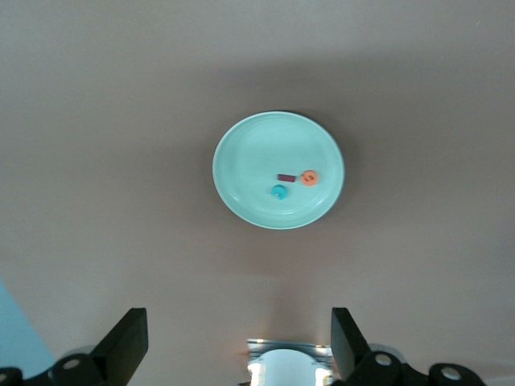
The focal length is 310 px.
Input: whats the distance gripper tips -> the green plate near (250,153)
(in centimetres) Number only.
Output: 34.6
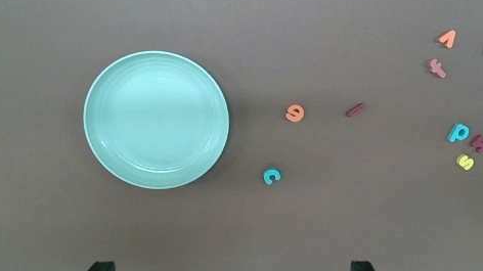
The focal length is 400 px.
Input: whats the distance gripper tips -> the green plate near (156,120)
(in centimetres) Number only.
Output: 43.4
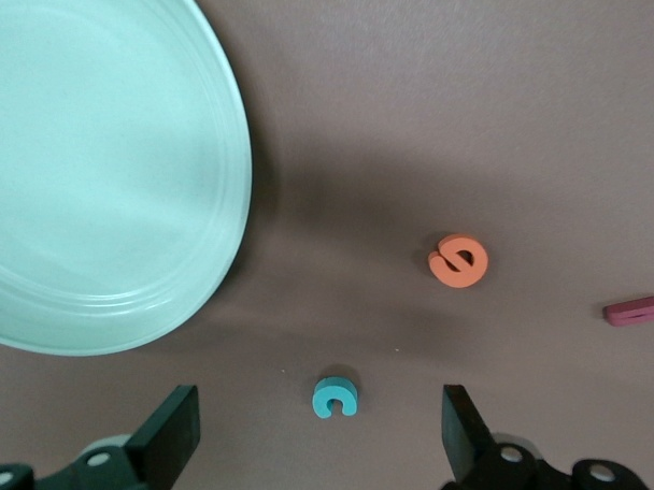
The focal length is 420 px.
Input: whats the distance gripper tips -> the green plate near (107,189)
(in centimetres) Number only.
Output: 14.0
